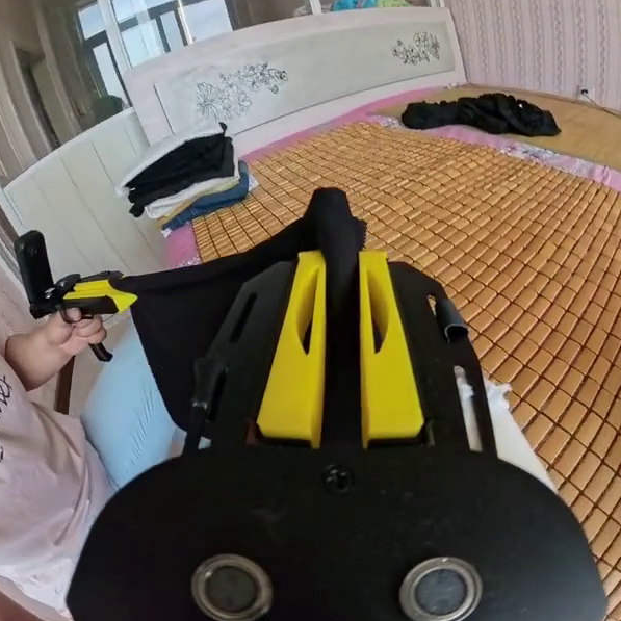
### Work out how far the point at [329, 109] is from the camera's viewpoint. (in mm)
1149mm.

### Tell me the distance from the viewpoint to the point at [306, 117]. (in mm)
Approximately 1131mm.

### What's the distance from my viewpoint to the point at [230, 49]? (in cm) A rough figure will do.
85cm, roughly.

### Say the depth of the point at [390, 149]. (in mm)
804mm.

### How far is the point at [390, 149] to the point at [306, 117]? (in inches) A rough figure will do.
Approximately 22in.

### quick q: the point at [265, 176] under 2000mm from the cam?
Yep.

